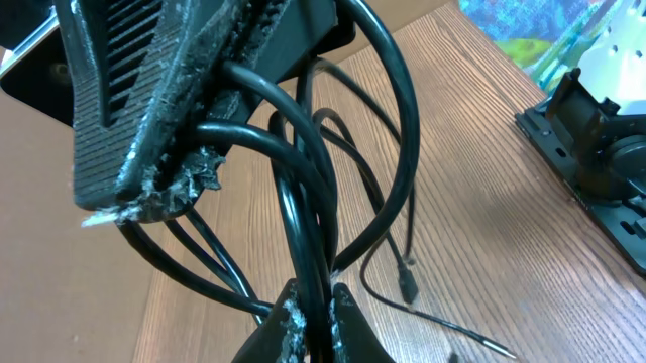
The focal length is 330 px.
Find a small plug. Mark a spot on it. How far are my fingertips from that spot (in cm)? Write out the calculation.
Where the fingertips would meet: at (320, 297), depth ≈ 9.5 cm
Small plug: at (409, 288), depth ≈ 42.2 cm
Ahead = object depth - fingertip depth = 42.2 - 9.5 = 32.7 cm
Right of the fingertips ≈ 11.1 cm
Down from the fingertips ≈ 10.4 cm
Straight-line distance = sqrt(ahead^2 + right^2 + down^2) = sqrt(32.7^2 + 11.1^2 + 10.4^2) = 36.1 cm
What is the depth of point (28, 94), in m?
0.122
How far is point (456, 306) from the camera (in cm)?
38.5
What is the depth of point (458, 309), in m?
0.382
